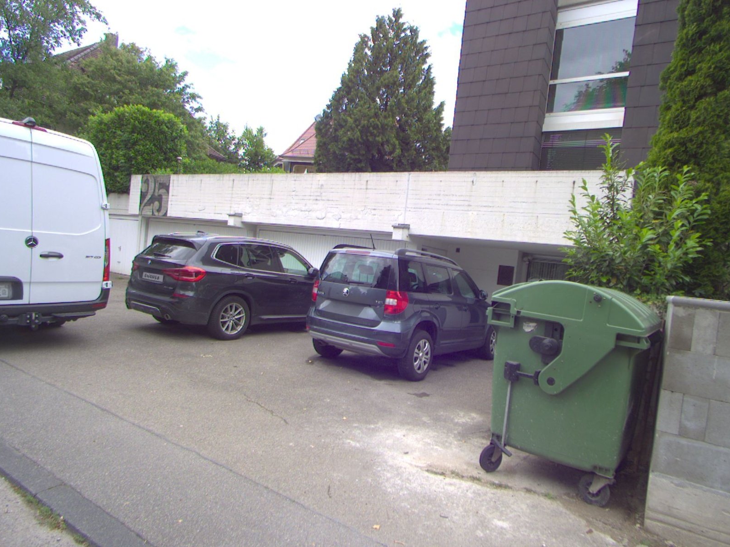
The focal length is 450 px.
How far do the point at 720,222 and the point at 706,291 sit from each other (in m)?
0.63

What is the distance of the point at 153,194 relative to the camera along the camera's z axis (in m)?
15.3

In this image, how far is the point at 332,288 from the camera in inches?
241

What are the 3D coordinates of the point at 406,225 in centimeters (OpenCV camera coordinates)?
(92, -101, 991)

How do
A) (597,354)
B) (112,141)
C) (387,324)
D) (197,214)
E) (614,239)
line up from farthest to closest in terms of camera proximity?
(112,141) → (197,214) → (387,324) → (614,239) → (597,354)

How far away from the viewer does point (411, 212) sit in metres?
9.87

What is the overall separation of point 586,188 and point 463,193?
4638 mm

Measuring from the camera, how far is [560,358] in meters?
2.99

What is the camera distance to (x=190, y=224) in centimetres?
1510

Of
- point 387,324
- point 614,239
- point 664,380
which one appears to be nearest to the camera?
point 664,380

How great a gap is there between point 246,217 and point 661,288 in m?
10.9

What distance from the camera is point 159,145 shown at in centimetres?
1619

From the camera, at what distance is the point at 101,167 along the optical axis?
6188mm

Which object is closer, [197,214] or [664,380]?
[664,380]

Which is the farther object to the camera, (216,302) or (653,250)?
(216,302)

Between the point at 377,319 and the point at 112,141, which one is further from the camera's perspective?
the point at 112,141

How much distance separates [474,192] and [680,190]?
16.8 ft

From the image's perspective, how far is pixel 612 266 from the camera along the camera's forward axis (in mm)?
4126

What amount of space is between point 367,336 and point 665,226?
11.3ft

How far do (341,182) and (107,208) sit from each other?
5719 mm

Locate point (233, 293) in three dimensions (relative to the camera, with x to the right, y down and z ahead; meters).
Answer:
(-2.11, 0.31, 7.35)

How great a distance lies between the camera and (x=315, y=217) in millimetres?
11386

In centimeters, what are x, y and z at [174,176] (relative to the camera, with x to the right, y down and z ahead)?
(-702, -344, 1705)
